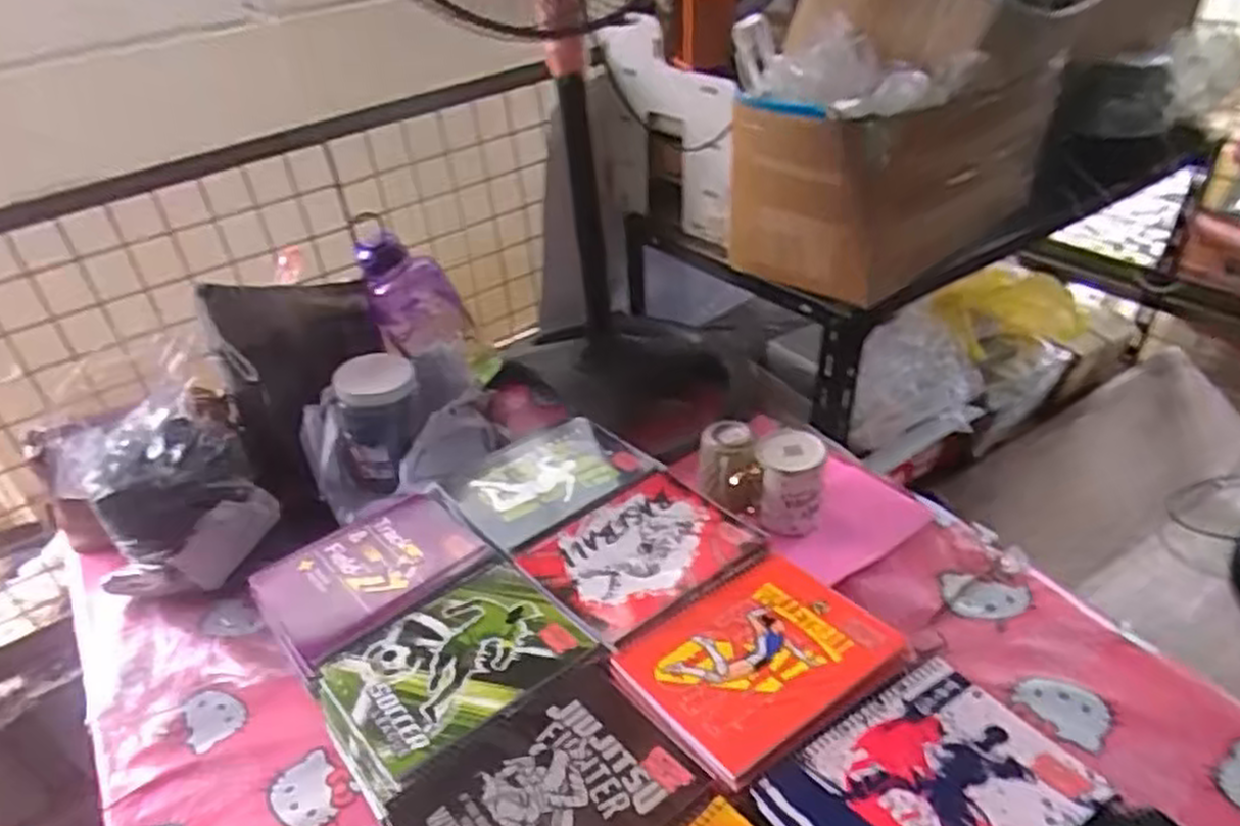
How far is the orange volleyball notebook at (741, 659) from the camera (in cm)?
67.5
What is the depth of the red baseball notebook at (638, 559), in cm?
78.8
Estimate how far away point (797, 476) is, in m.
0.90
